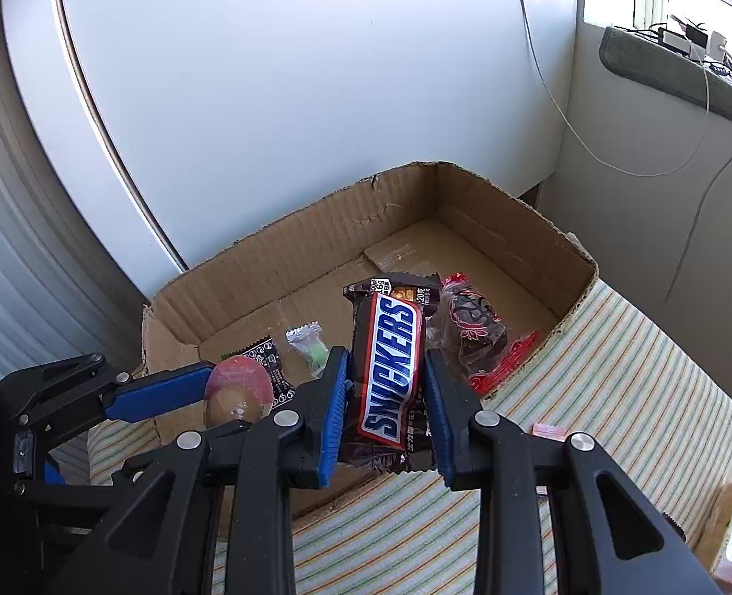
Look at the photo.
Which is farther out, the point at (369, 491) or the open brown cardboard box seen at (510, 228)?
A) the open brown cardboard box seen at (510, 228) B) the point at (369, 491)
A) the open brown cardboard box seen at (510, 228)
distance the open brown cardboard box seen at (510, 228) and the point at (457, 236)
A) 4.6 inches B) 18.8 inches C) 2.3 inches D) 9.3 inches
C) 2.3 inches
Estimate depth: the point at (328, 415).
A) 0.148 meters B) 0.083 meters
B) 0.083 meters
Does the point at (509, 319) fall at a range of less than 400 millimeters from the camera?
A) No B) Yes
B) Yes
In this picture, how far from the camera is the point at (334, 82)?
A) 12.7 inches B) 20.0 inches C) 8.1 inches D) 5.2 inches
C) 8.1 inches
